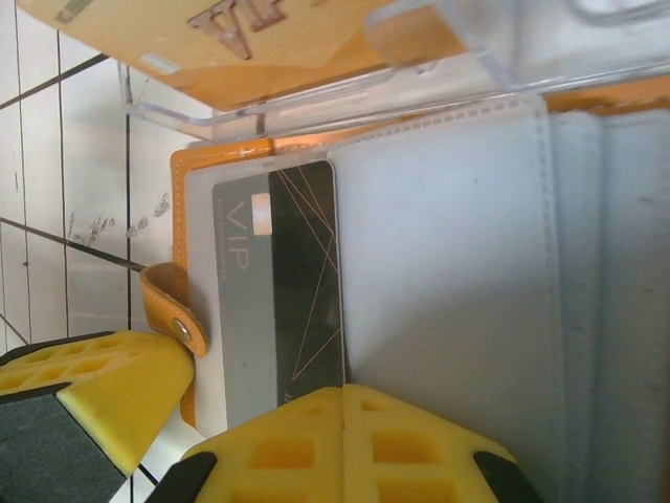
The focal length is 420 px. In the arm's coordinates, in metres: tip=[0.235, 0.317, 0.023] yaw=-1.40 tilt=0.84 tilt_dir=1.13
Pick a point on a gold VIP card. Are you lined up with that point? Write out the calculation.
Gold VIP card: pixel (209, 31)
Going straight down, the gripper lands at: (343, 408)
Offset right in the picture ≈ -0.017 m
Offset up in the picture ≈ 0.083 m
Picture right, in the arm's axes = (cos(yaw), sin(yaw)) = (cos(-1.40), sin(-1.40)) = (0.170, -0.985)
Picture up, in the arm's axes = (-sin(yaw), cos(yaw)) = (0.985, 0.170)
Move = offset right × picture right + offset up × picture up = -0.017 × (0.170, -0.985) + 0.083 × (0.985, 0.170) = (0.079, 0.031) m
Goal = tip + move = (0.235, 0.317) + (0.079, 0.031) = (0.314, 0.348) m
Distance to move = √(0.079² + 0.031²) = 0.085 m
Lined up (within 0.02 m)? 0.085 ≥ 0.02, so no
